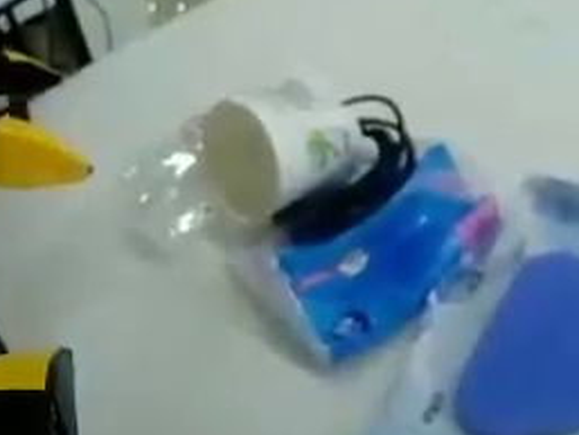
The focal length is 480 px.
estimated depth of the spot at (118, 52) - 25 inches
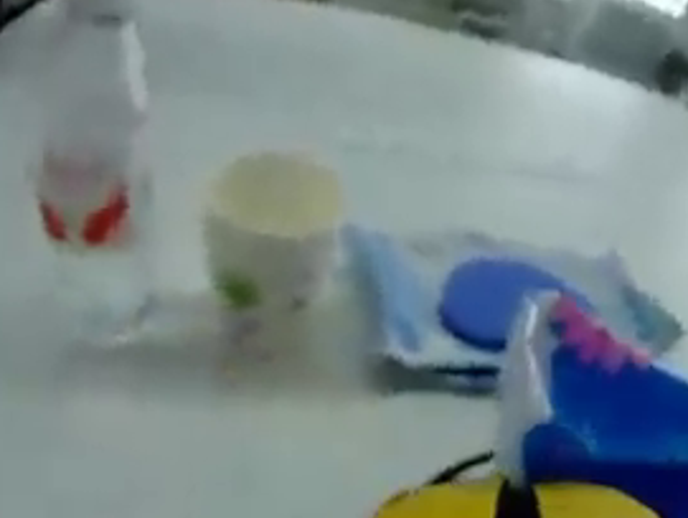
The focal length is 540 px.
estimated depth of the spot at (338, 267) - 13 inches
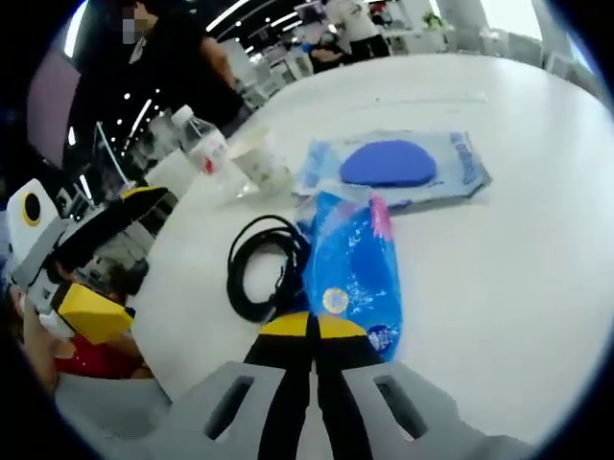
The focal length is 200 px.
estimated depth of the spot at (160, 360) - 7 inches
